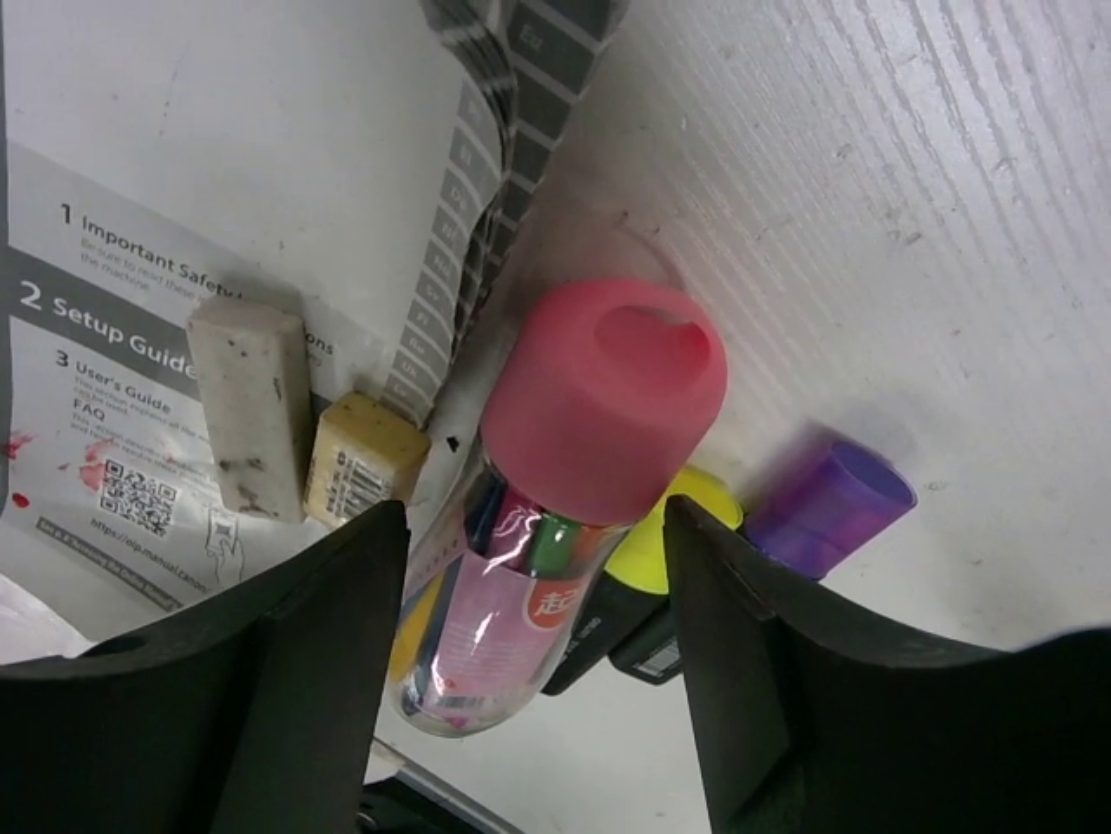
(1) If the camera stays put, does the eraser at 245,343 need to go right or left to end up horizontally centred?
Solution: right
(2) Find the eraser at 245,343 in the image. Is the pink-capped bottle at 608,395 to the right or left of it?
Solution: right
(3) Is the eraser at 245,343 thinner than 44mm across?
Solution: yep
